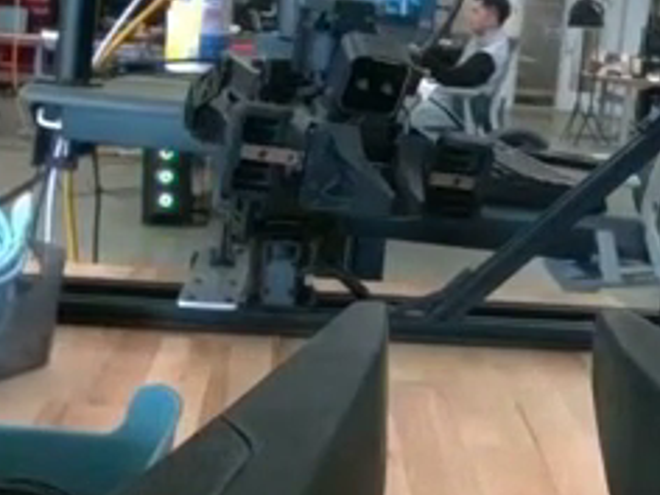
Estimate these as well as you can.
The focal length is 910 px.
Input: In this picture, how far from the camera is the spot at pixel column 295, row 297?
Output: About 29.5 in from the camera.
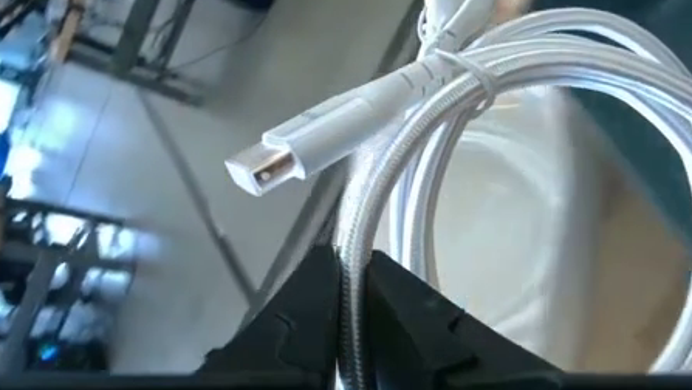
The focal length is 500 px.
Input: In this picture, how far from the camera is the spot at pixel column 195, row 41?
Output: About 122.0 in from the camera.
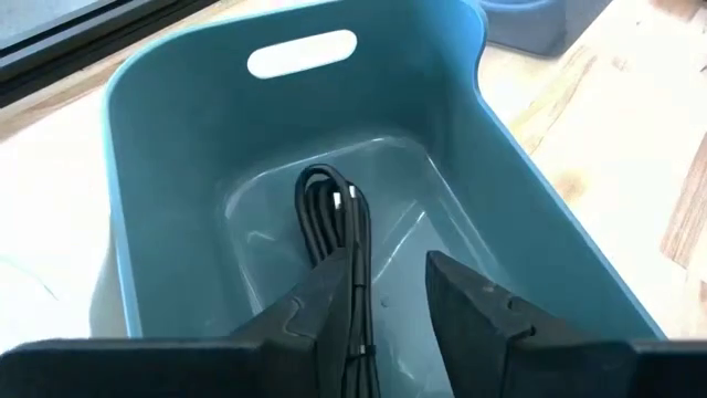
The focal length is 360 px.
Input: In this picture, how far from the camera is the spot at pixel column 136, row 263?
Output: About 3.5 in from the camera.
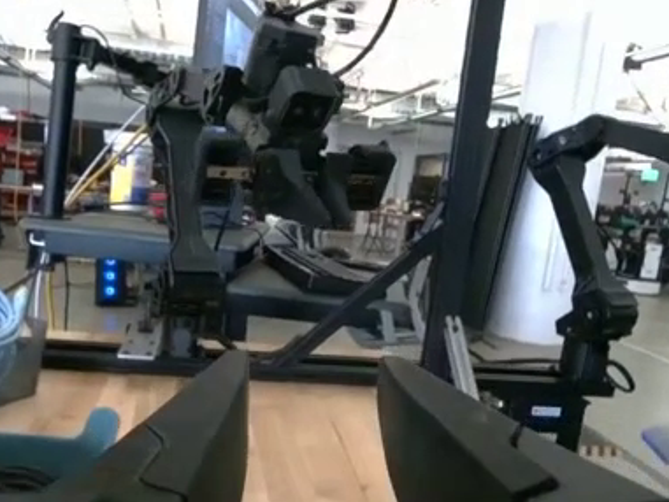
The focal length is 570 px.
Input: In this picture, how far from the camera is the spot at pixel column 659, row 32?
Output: About 165.8 in from the camera.
